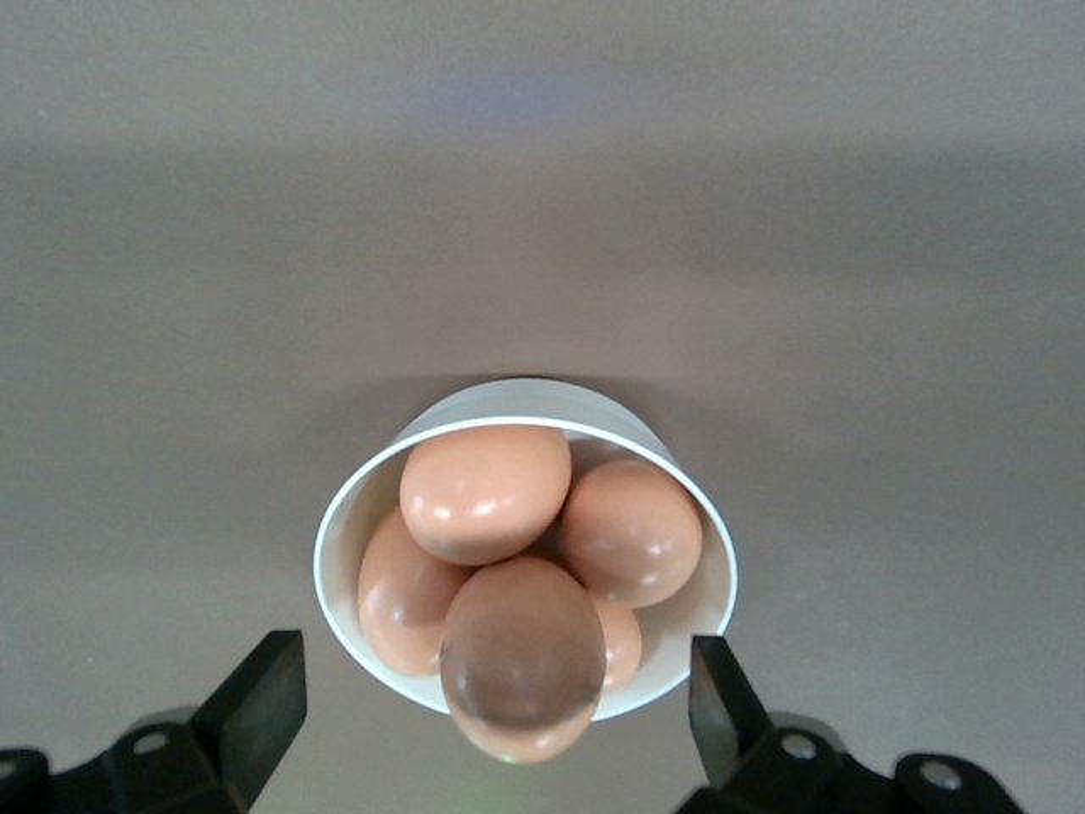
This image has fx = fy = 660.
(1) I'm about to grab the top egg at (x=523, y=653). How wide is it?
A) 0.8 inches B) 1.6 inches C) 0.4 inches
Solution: B)
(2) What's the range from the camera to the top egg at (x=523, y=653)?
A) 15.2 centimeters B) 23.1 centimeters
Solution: A)
